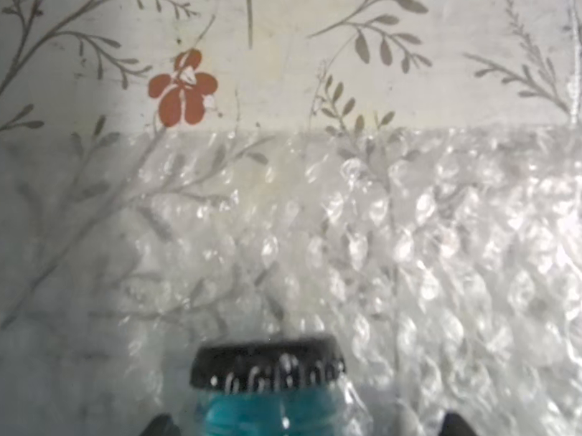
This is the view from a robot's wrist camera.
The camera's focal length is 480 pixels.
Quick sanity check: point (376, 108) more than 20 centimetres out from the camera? no
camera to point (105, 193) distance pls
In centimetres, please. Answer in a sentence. From where the picture was taken, point (105, 193) is about 12.4 centimetres away.
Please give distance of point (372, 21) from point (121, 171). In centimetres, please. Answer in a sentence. Point (121, 171) lies at a distance from point (372, 21) of about 7.4 centimetres.
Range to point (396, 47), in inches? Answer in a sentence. The estimated depth of point (396, 47) from the camera is 4.7 inches.
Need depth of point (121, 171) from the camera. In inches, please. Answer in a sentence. Relative to the camera, point (121, 171) sits at a depth of 4.9 inches.
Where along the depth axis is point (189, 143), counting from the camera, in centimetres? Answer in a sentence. Point (189, 143) has a depth from the camera of 12.3 centimetres.
